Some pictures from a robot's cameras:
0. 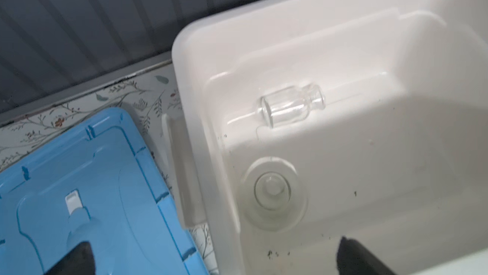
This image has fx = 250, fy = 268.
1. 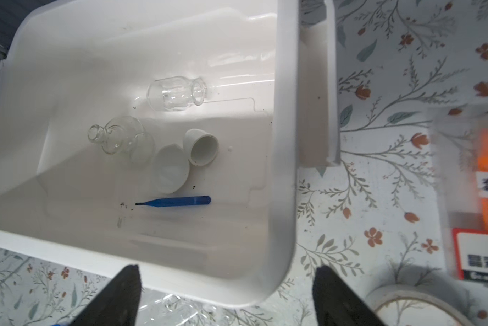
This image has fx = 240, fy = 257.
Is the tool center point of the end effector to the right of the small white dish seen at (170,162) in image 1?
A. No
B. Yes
B

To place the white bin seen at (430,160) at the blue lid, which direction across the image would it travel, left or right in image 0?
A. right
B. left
B

